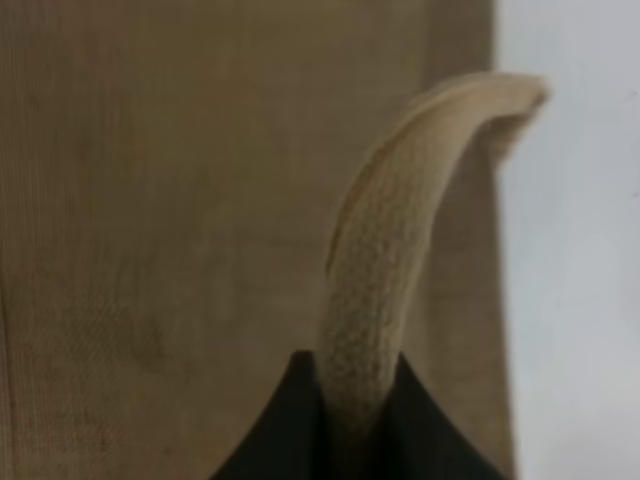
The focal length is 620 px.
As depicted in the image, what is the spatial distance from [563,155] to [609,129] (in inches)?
1.22

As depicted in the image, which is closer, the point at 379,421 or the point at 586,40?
the point at 379,421

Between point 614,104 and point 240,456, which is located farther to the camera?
point 614,104

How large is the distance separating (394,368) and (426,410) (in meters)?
0.013

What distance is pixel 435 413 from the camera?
0.313 feet

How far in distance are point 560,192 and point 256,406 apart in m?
0.187

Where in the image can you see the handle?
[396,230]

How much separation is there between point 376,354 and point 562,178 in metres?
0.246

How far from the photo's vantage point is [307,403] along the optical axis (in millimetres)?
98

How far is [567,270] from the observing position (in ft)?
1.047

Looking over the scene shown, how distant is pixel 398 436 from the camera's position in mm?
90

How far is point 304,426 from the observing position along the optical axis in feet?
0.299

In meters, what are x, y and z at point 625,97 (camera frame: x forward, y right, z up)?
(0.325, 0.158, 0.074)

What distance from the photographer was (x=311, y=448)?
0.088 m

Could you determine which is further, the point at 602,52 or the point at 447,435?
the point at 602,52

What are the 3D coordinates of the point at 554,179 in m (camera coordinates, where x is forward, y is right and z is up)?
(0.315, 0.118, 0.030)

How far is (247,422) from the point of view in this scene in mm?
238

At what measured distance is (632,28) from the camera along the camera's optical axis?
324 mm
